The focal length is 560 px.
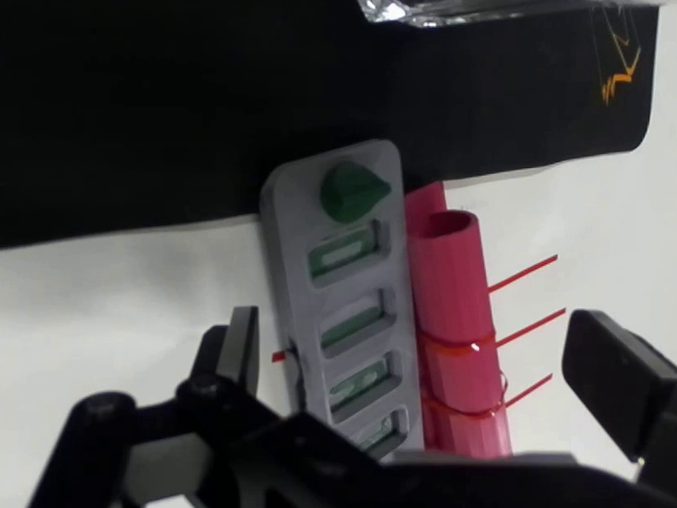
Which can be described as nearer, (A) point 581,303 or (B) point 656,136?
(A) point 581,303

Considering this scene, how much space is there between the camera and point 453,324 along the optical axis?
197mm

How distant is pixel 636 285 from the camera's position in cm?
34.8

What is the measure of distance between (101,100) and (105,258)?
0.125ft

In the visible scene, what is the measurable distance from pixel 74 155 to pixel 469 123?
0.476 feet

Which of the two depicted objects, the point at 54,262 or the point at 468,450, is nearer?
the point at 54,262

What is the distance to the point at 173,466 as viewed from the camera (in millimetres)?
103

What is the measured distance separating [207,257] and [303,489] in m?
0.087

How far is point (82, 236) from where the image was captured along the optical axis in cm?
13.1

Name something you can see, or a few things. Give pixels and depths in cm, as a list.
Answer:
- pink roll (452,292): 19.3 cm
- grey slotted holder (296,234): 15.9 cm

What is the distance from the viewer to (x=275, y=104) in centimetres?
16.0

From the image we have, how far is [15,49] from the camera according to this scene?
0.116m

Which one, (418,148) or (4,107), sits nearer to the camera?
(4,107)

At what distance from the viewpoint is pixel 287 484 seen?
0.277 feet

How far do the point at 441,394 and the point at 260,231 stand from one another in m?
0.096

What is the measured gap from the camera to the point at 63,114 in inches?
4.87

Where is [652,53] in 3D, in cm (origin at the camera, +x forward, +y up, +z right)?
(31.0, 10.6, 16.5)

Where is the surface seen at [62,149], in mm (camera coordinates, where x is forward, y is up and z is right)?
(124, 24, -63)
